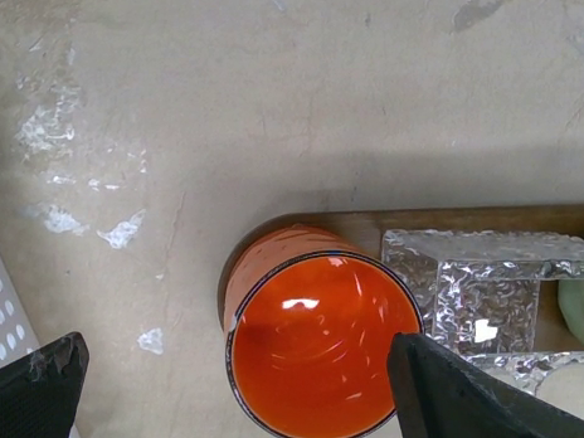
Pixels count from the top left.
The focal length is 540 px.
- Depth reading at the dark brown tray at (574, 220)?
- 327 mm.
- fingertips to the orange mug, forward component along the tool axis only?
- 106 mm.
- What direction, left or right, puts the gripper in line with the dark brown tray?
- Right.
